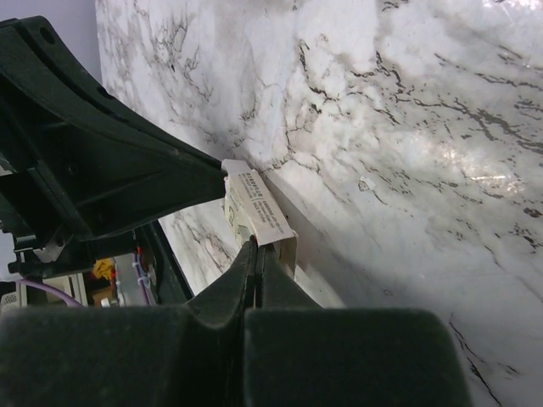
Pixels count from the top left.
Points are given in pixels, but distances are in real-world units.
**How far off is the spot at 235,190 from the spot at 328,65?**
approx. 71 millimeters

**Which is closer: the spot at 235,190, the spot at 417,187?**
the spot at 417,187

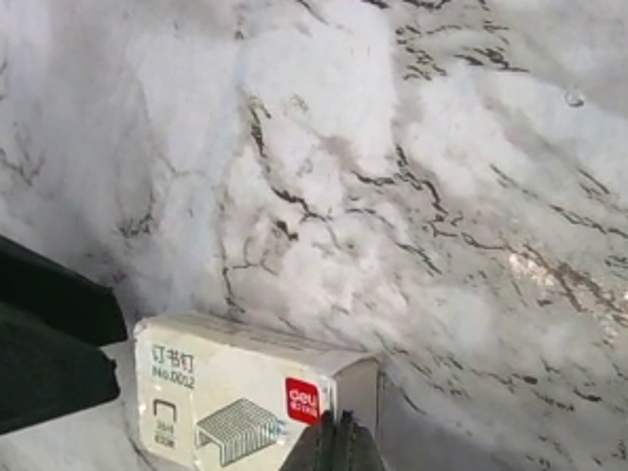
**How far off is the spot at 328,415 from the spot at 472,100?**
approx. 59 millimeters

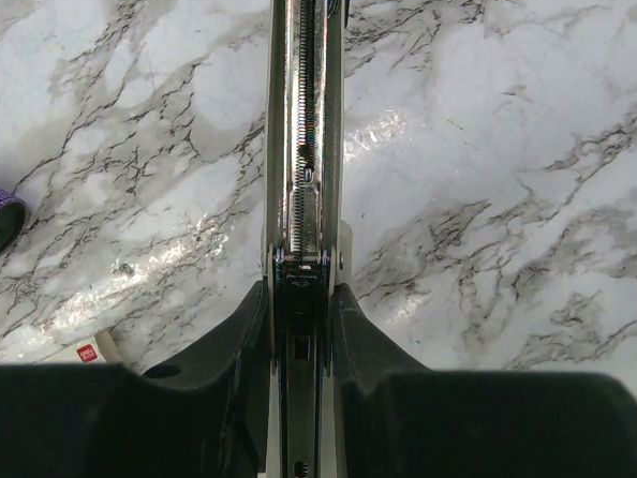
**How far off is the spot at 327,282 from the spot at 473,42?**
approx. 189 millimeters

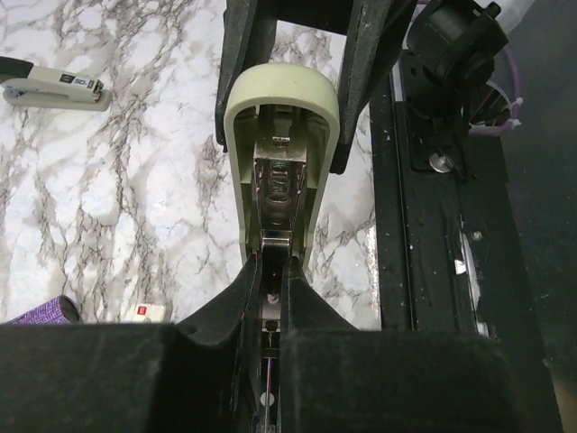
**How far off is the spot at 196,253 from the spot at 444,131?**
approx. 337 millimeters

